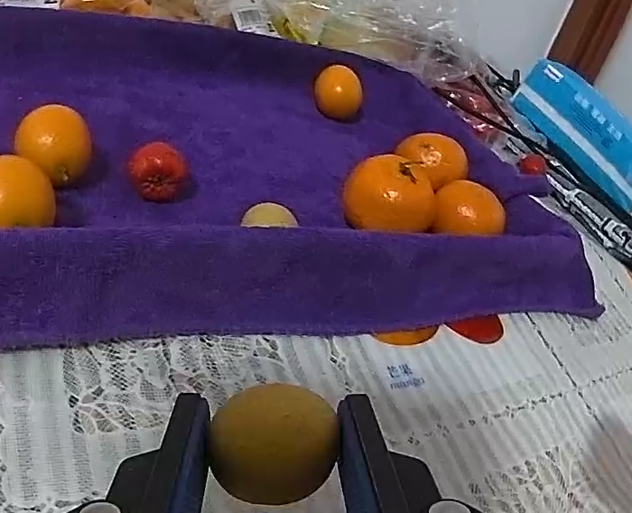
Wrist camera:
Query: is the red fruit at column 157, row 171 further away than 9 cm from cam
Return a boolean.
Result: true
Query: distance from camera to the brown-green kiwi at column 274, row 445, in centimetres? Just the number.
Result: 10.3
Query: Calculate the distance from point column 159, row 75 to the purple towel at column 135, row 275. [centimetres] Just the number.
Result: 19.8
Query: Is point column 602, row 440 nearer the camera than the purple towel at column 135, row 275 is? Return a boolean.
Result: false
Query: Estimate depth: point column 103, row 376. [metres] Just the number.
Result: 0.161
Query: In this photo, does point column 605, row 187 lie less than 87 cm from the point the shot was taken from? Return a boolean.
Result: true
